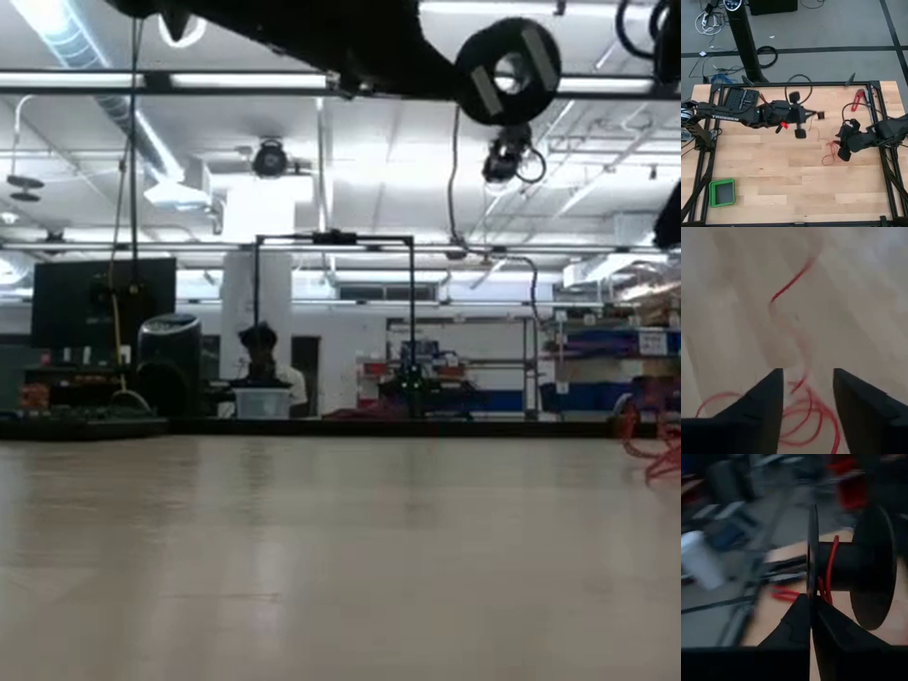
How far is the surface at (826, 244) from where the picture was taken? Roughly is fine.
Approximately 329 millimeters

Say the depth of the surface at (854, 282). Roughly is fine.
Approximately 299 millimeters

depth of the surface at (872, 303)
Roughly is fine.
Approximately 285 millimeters

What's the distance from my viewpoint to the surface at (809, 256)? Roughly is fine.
Approximately 320 millimeters

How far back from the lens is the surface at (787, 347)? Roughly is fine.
Approximately 259 millimeters

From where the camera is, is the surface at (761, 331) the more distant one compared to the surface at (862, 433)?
Yes

